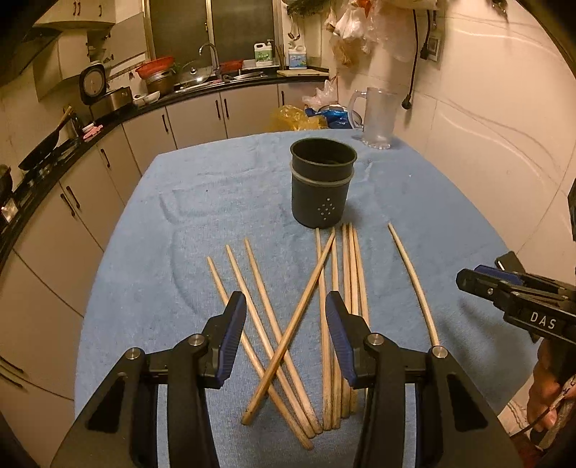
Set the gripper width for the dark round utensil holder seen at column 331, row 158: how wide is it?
2.7 in
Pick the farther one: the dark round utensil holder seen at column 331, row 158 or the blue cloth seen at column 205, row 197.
the blue cloth
